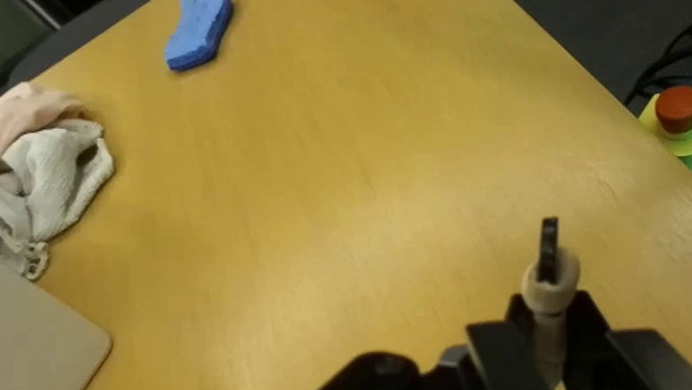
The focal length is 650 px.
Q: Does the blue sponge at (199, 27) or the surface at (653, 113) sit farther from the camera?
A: the blue sponge at (199, 27)
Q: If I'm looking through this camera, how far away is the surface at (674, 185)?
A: about 42.0 centimeters
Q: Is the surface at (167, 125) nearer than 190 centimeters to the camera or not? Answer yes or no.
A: yes
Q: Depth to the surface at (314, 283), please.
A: about 53.5 centimeters
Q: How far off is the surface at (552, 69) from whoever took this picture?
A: about 53.1 centimeters
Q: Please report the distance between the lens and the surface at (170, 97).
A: about 80.7 centimeters
